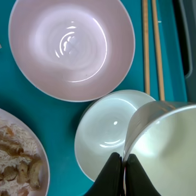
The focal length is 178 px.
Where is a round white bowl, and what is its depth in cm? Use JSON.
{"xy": [101, 136], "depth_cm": 24.4}
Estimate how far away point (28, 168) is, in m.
0.208
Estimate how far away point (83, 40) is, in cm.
21.5
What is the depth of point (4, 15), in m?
0.184
